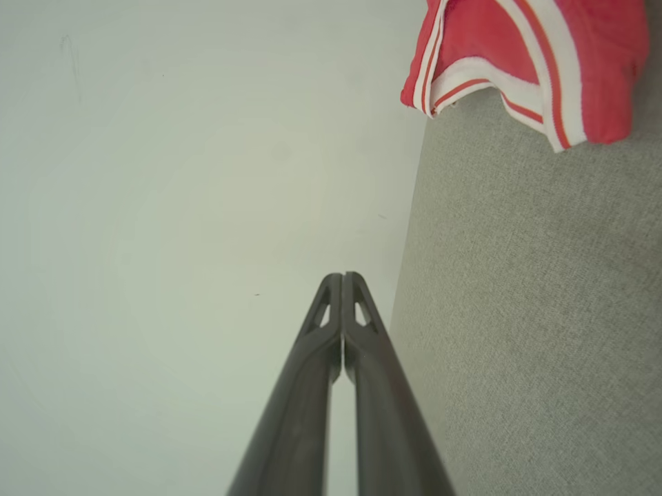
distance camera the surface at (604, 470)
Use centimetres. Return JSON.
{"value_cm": 13.8}
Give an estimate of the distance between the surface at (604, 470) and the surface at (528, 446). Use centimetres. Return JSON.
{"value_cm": 5.3}
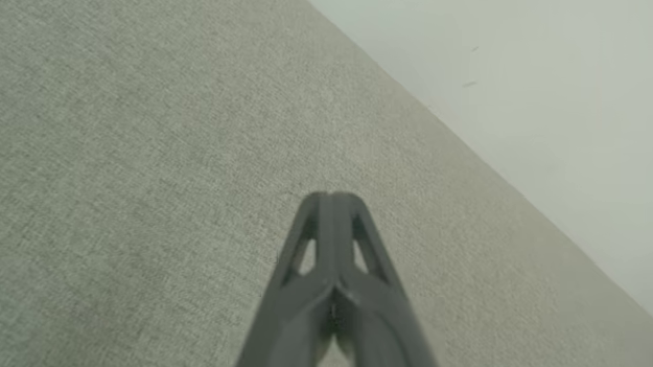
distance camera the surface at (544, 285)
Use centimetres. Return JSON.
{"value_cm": 38.4}
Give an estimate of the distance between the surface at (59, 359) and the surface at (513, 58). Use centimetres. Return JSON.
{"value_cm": 60.1}
